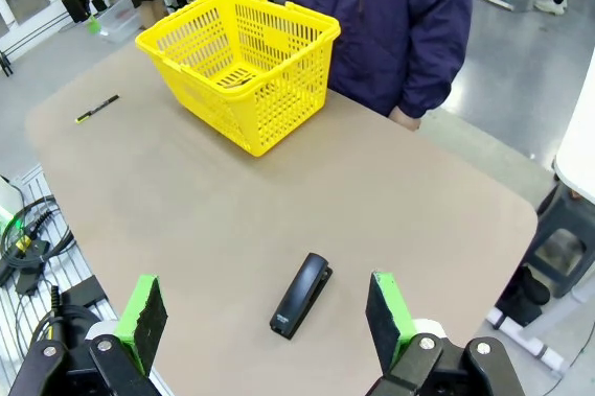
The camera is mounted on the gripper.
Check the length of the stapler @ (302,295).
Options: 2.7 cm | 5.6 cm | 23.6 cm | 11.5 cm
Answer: 11.5 cm
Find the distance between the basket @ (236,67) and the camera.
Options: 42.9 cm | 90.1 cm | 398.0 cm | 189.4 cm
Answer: 90.1 cm
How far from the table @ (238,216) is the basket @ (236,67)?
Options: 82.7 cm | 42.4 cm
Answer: 42.4 cm
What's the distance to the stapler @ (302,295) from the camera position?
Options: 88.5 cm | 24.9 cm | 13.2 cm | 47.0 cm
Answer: 47.0 cm
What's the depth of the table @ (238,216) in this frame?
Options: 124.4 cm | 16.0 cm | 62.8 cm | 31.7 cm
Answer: 62.8 cm
